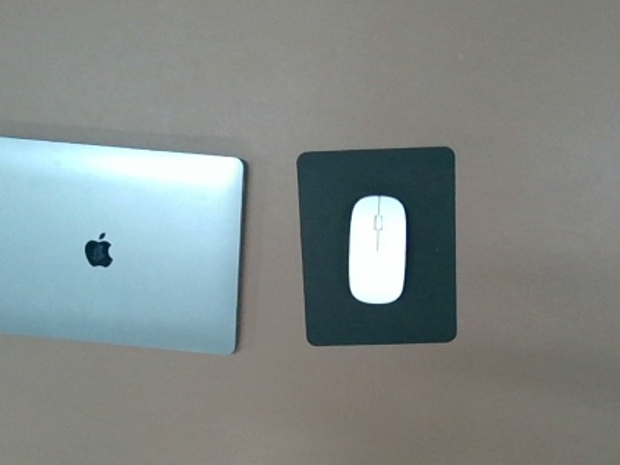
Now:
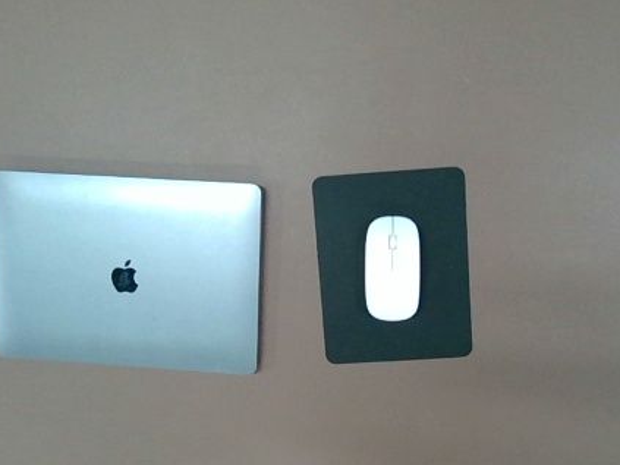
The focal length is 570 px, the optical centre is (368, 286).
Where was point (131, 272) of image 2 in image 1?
[105, 245]
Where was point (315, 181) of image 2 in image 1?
[300, 156]
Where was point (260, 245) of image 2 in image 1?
[241, 222]
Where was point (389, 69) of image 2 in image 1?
[380, 41]
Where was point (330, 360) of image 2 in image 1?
[311, 342]
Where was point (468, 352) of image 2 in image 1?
[452, 338]
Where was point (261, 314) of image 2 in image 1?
[241, 293]
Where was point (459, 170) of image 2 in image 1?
[449, 150]
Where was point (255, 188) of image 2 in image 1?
[237, 162]
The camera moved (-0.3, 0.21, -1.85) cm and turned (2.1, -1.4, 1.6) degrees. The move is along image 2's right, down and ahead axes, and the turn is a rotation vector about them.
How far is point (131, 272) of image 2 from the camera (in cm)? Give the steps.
Match in image 1: (105, 245)
Lens distortion: small
Without the rotation = (105, 245) rotated by (-2.1, 1.4, -1.6) degrees = (121, 273)
Parallax in x = 121 − 131 = -10 px
Pixels from centre = 121 − 368 = -247 px
Depth = (focal length × move right − pixels from centre × move ahead) ÷ parallax = (570 × (-0.3) − (-247) × (-1.85)) ÷ (-10) = (-171 − 456.95) ÷ (-10) = -627.95 ÷ (-10) = 62.8 cm
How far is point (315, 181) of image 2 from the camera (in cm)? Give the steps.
Match in image 1: (300, 156)
Lens distortion: small
Without the rotation = (300, 156) rotated by (-2.1, 1.4, -1.6) degrees = (311, 180)
Parallax in x = 311 − 315 = -4 px, too small to triangulate
Depth ≈ 61.5 cm
